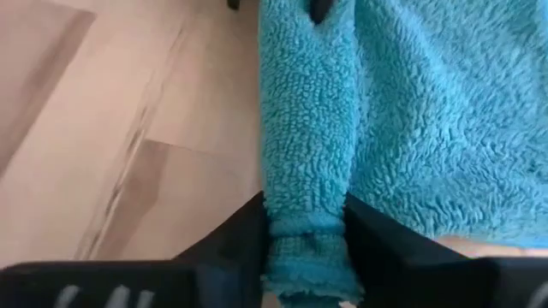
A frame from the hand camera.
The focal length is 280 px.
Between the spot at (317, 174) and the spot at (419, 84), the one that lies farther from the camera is the spot at (419, 84).
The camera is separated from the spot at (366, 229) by seven centimetres.
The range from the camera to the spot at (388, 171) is twelve centimetres.
